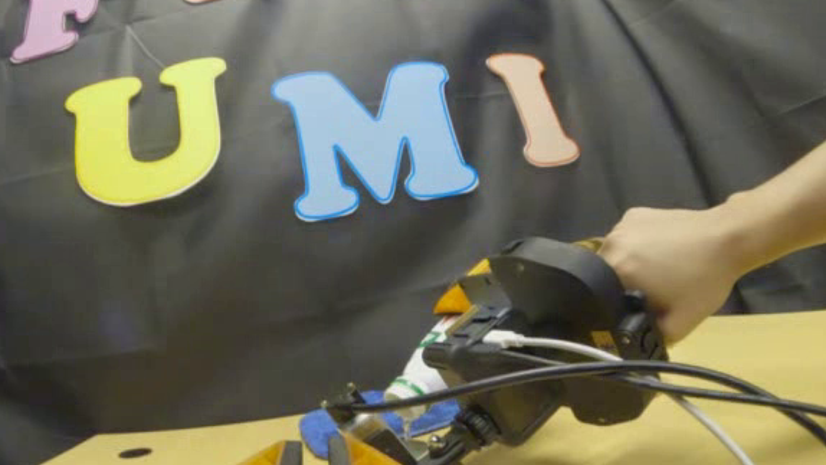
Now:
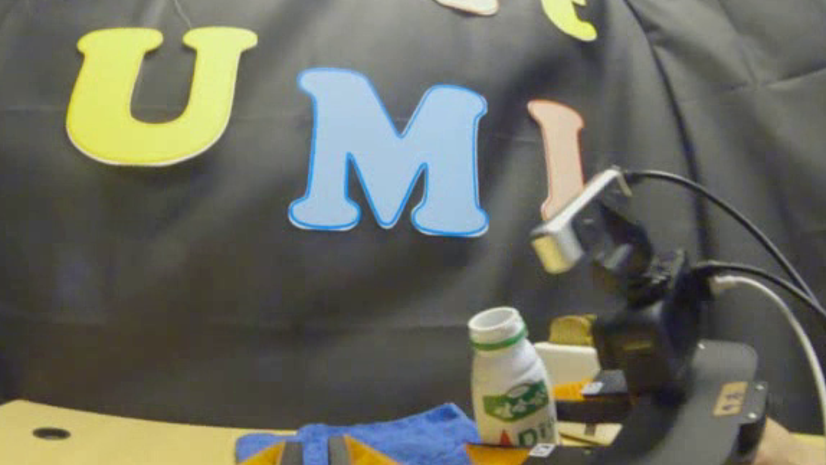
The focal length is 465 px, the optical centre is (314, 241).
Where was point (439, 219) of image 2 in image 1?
[432, 184]
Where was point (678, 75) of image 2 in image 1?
[619, 0]
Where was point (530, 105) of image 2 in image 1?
[488, 62]
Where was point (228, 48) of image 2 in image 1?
[202, 77]
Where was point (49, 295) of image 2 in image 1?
[104, 331]
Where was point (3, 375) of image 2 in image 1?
[79, 415]
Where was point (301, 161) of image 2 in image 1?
[294, 163]
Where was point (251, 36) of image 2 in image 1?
[219, 62]
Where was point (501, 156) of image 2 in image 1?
[474, 113]
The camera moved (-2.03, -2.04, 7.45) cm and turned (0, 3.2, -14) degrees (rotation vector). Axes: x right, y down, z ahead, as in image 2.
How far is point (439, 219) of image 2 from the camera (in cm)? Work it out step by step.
In image 1: (432, 184)
Lens distortion: too large to triangulate
Depth: about 80.8 cm
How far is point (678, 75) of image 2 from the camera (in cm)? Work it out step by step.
In image 1: (619, 0)
Lens distortion: too large to triangulate
Depth: about 84.0 cm
